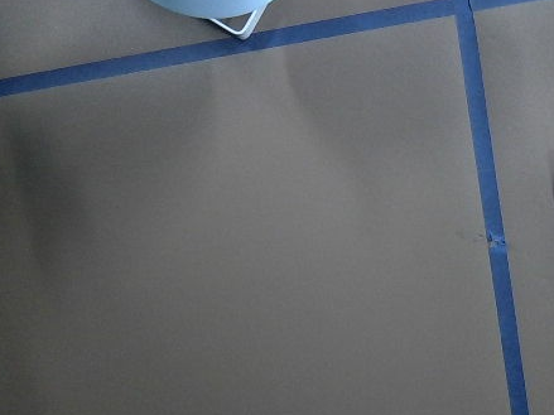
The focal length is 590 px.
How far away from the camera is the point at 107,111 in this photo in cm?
33.9

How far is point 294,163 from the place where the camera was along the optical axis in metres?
0.330

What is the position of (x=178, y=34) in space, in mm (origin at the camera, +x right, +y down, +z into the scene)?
(-55, -97, 333)

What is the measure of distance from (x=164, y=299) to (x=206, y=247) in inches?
1.52

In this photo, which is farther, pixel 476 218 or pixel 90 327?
pixel 90 327

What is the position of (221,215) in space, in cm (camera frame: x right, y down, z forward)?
(-3.1, 0.4, 33.5)

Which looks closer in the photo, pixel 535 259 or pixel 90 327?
pixel 535 259

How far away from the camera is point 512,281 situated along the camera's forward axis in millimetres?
322

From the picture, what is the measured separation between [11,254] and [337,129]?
0.201m

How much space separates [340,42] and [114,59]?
12.8cm

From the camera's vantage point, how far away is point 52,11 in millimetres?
339

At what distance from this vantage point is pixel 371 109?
324 mm

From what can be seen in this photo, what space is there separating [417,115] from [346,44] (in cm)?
5.5

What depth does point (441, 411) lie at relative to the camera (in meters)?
0.329

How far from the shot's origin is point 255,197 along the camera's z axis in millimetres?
333

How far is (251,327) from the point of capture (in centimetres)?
33.7

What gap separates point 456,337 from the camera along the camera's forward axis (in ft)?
1.070

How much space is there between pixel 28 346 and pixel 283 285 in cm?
15.4

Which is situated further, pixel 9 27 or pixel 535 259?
pixel 9 27

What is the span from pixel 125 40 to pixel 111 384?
197 mm

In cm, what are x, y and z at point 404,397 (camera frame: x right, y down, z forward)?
(7.3, 10.9, 33.1)
